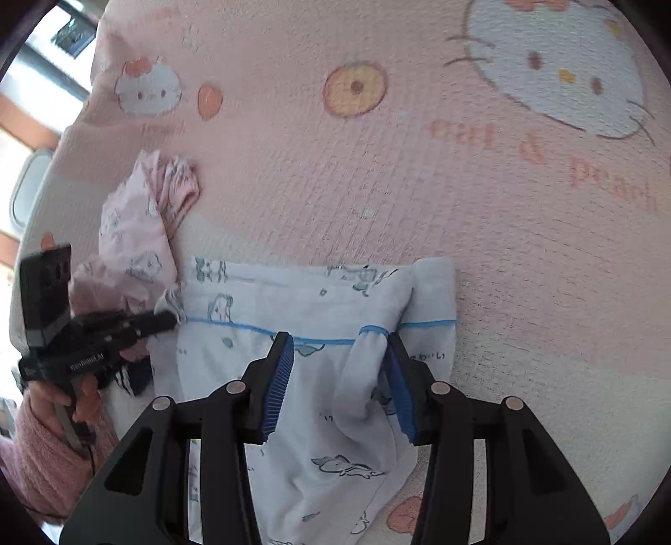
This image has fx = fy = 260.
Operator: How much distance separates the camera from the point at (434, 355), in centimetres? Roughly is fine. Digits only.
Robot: 12
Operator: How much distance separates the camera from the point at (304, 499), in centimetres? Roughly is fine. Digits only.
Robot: 12
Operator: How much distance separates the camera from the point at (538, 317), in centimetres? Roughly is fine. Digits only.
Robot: 10
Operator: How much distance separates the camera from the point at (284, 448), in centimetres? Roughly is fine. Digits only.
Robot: 14
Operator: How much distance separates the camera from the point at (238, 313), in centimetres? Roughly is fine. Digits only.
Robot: 18
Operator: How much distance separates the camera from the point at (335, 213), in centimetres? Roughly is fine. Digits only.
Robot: 18
